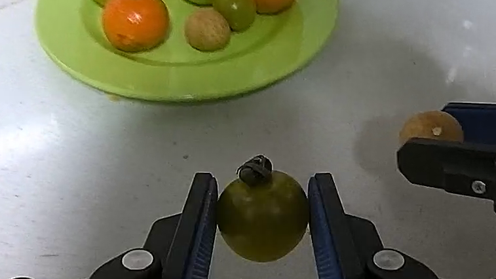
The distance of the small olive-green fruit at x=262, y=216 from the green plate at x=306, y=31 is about 17.5 cm.
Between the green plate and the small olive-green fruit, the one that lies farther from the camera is the green plate.
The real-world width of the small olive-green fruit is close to 2.7 cm.
